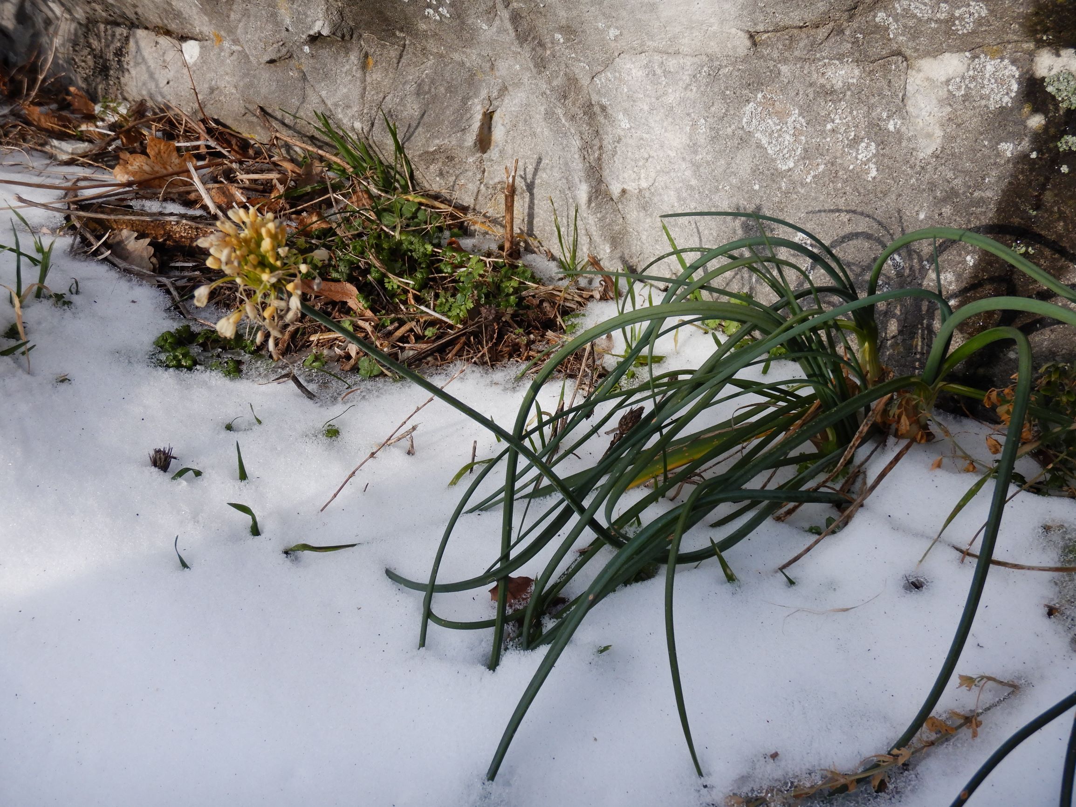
So how far away from us is the dry brown leaf at <152, 164> in this picture?
I'd estimate 0.513 meters.
So how far away from us is the white lichen patch at <776, 128> in this picture?
I'd estimate 0.401 meters.
So how far away from us is the surface at <77, 382> in this picture?
I'd estimate 0.405 meters.
So how far away from us is the green onion-like leaf at <317, 548> in this picture?
I'd estimate 0.356 meters.
So how far away from us is the surface at <373, 535> in this picture?
I'd estimate 0.368 meters.
So how far away from us is the surface at <793, 26> in this picture?
I'd estimate 0.380 meters.
Distance from camera to the surface at <131, 556>: does it exceed 0.2 meters? Write 1 for yes and 0 for no.
1
